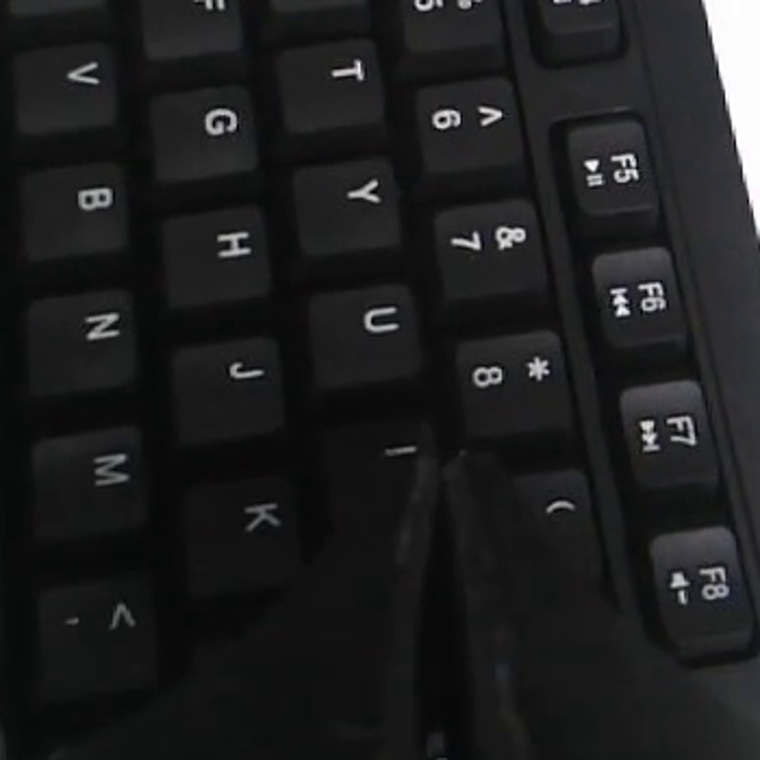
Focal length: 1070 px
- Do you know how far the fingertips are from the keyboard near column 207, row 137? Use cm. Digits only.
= 7.3
